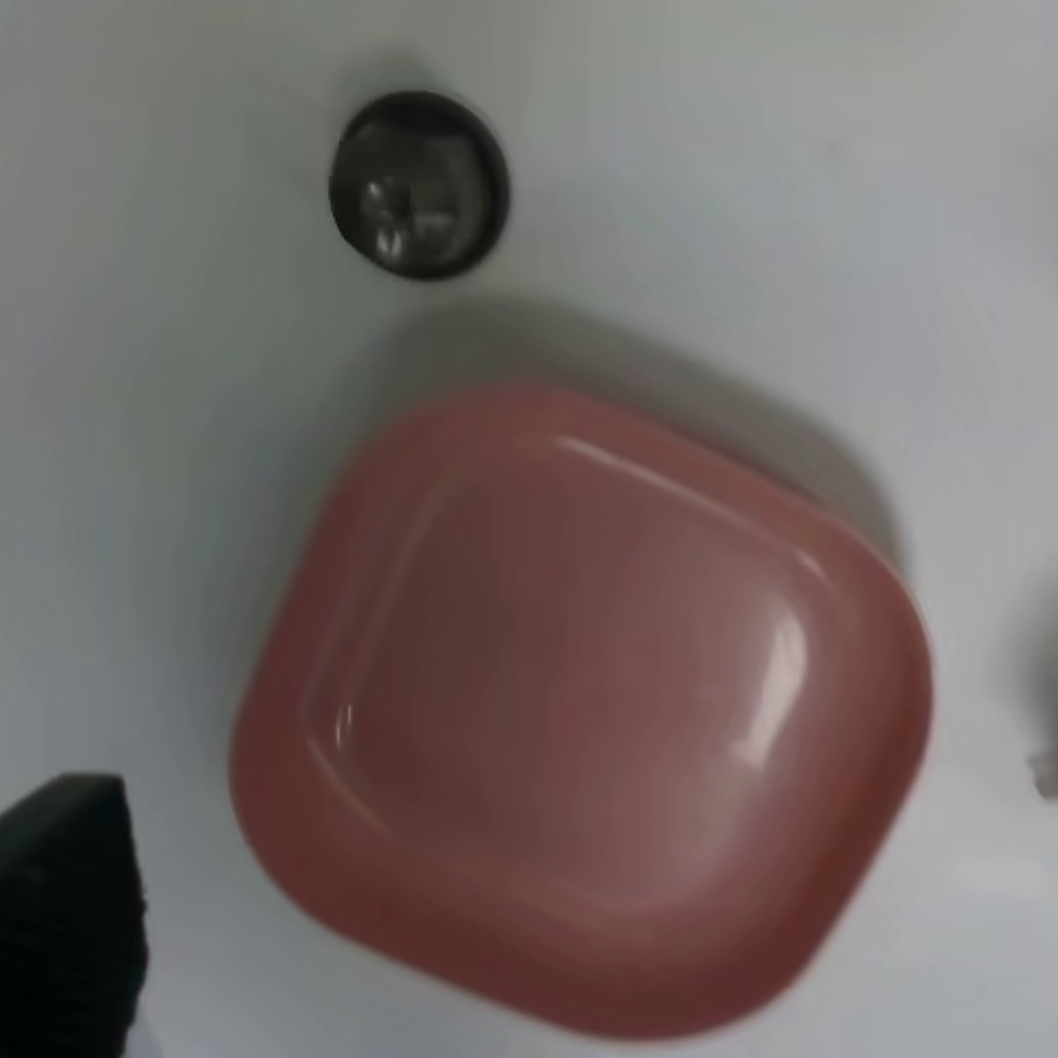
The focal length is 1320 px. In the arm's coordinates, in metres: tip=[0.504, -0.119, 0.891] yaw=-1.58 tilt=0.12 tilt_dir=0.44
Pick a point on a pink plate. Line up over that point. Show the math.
Pink plate: at (580, 715)
Going straight down, the gripper lands at: (678, 468)
Offset right in the image ≈ -0.021 m
Offset up in the image ≈ -0.057 m
Image right, in the arm's axes = (cos(yaw), sin(yaw)) = (cos(-1.58), sin(-1.58)) = (-0.009, -1.000)
Image up, in the arm's axes = (-sin(yaw), cos(yaw)) = (1.000, -0.009)
Move = offset right × image right + offset up × image up = -0.021 × (-0.009, -1.000) + (-0.057) × (1.000, -0.009) = (-0.057, 0.022) m
New position = tip + move = (0.504, -0.119) + (-0.057, 0.022) = (0.447, -0.097) m
Length of the move = √((-0.057)² + 0.022²) = 0.061 m
Lined up before the move (within 0.02 m)? 0.061 ≥ 0.02, so no
